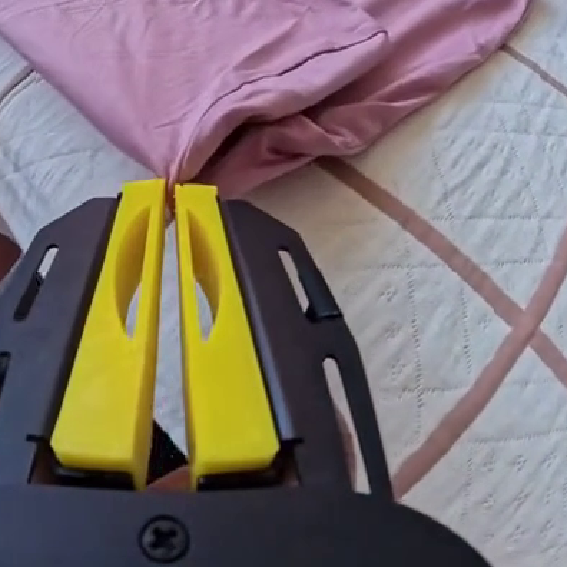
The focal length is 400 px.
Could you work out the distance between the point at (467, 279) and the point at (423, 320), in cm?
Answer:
approximately 3.6 centimeters
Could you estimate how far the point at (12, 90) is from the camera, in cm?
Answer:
approximately 26.0 centimeters
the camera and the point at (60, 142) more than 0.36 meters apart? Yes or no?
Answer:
no
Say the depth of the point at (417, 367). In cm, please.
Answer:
approximately 20.8 centimeters
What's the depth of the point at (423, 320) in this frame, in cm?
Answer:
approximately 21.5 centimeters
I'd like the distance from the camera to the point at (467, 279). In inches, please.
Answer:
approximately 8.7 inches
